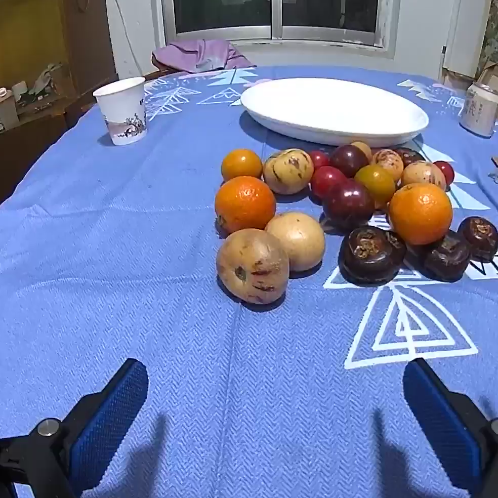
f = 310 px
Going by the image alone, is the paper cup seen at 120,100 on the right or the left of the tan round fruit seen at 252,260? Answer: left
Which direction, right or left, gets the paper cup seen at 120,100 over to the white oval plate seen at 328,112? Answer: right
To reach the can seen at 483,102, which way would the tan round fruit seen at 252,260 need to slide across the image, right or left? Answer: right
In terms of width, is the tan round fruit seen at 252,260 smaller than 3 centimetres? (Y/N) Answer: N
Picture-wise, does getting the tan round fruit seen at 252,260 to the white oval plate seen at 328,112 require moving it down or up? Answer: up
